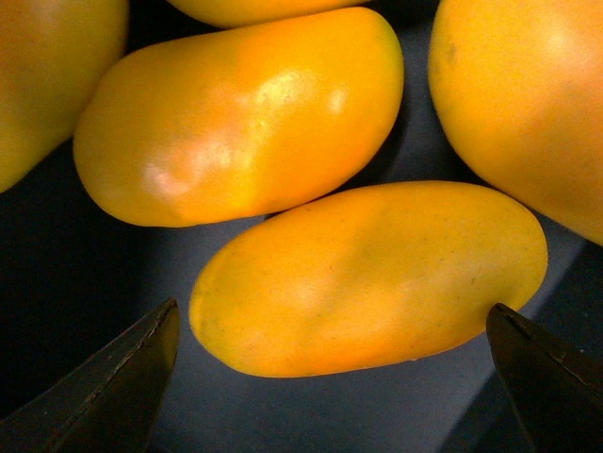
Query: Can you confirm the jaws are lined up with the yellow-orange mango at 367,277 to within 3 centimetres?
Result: yes
